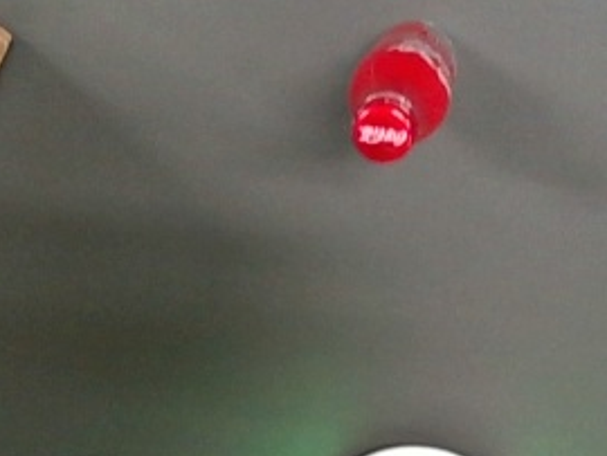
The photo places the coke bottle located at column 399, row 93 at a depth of 40.3 cm.
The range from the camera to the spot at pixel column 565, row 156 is 53.8 cm.
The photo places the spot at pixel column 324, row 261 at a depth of 59.3 cm.
